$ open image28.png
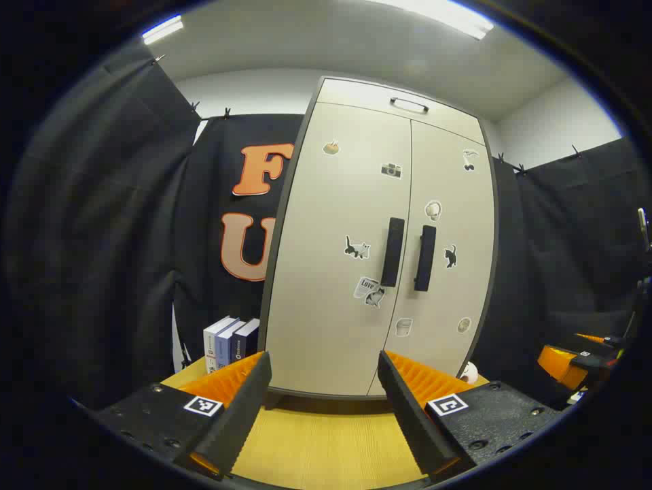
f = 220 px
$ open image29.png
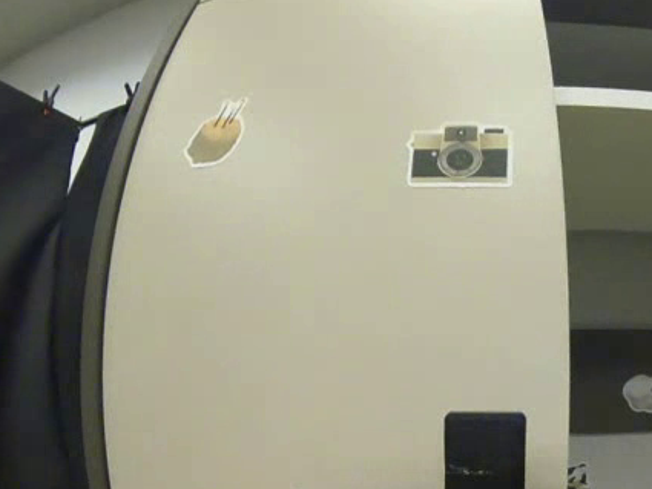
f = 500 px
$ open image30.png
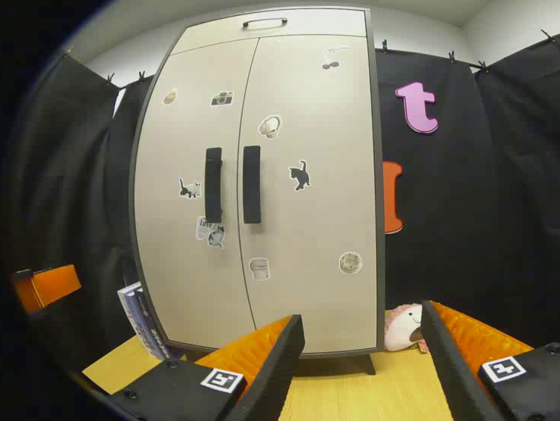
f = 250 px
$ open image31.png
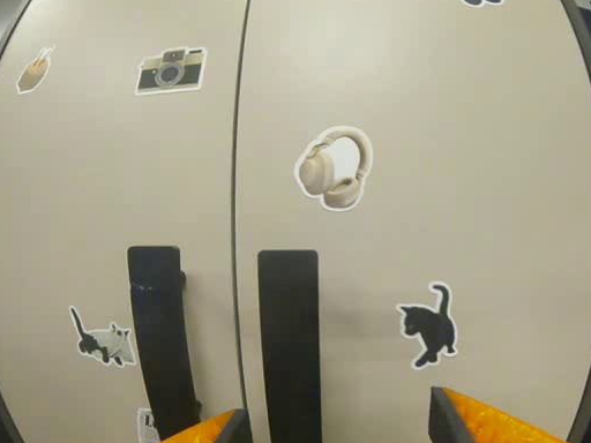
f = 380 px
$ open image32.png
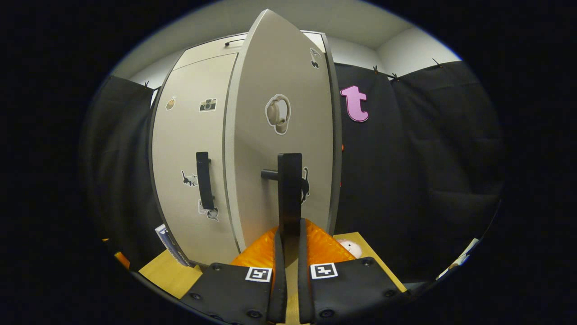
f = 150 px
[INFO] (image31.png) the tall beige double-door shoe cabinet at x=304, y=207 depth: 22.1 cm
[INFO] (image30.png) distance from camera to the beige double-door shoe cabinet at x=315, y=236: 45.0 cm
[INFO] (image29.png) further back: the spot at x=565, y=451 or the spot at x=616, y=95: the spot at x=616, y=95
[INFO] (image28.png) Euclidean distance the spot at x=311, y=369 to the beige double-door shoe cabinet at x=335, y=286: 24.1 cm
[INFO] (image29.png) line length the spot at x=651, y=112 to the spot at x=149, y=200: 31.5 cm
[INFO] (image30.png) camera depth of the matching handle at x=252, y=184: 42.0 cm
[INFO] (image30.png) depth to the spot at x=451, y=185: 83.7 cm
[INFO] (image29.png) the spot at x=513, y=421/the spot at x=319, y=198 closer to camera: the spot at x=513, y=421
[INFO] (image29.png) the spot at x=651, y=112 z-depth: 23.9 cm
